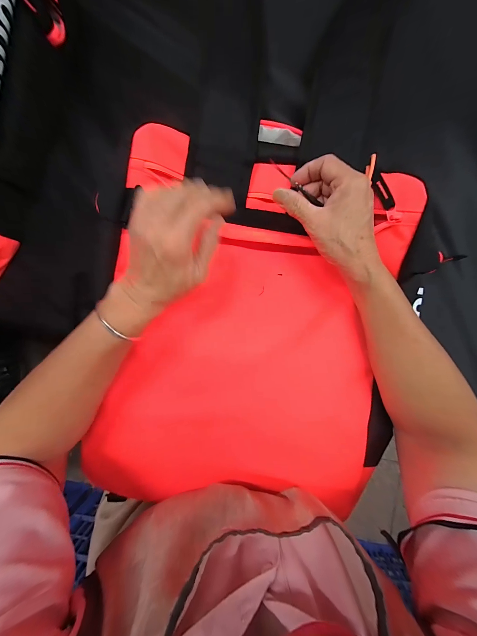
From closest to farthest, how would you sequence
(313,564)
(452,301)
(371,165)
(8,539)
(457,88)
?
(8,539), (313,564), (371,165), (452,301), (457,88)

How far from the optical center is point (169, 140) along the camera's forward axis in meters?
0.257

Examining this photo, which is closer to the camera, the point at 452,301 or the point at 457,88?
the point at 452,301

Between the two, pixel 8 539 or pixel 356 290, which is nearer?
pixel 8 539

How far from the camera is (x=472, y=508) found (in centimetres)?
18.9

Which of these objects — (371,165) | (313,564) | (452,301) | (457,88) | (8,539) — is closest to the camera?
(8,539)

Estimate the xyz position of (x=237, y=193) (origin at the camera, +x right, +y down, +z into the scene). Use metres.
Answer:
(-0.001, -0.164, 0.300)

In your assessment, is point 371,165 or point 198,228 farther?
point 371,165

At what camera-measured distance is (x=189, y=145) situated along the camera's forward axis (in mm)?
267

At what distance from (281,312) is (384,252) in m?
0.146

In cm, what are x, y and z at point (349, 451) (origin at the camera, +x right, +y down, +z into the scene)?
(13.6, 16.4, 28.0)

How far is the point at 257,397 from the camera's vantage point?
0.925 feet

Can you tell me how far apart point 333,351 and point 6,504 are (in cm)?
32.2

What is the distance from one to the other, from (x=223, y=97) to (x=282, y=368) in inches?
13.08

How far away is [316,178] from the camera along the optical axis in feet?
0.817

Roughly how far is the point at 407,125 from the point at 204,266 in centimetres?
40.0

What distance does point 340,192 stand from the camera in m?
0.224

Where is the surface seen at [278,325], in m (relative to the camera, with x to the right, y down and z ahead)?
(0.051, 0.009, 0.289)

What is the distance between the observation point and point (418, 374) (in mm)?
239

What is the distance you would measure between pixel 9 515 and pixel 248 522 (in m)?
0.189

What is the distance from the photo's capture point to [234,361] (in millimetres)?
290

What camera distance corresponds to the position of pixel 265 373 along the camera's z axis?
28.7 cm

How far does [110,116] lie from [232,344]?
1.184ft
